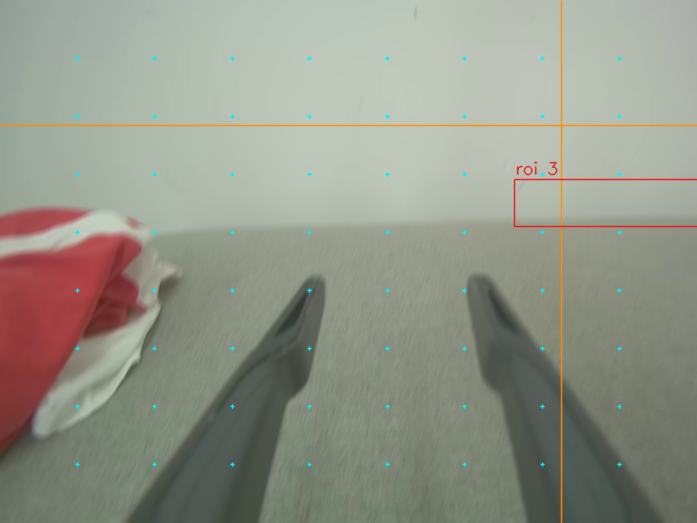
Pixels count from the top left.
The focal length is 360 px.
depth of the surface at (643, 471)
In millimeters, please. 162
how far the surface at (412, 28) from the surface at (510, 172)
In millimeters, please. 270
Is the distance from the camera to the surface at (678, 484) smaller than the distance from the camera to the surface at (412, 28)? Yep.
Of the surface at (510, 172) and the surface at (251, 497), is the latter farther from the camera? Nope.
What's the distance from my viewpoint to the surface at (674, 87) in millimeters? 498
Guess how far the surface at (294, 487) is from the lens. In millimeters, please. 184
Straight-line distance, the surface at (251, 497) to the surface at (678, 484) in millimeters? 222
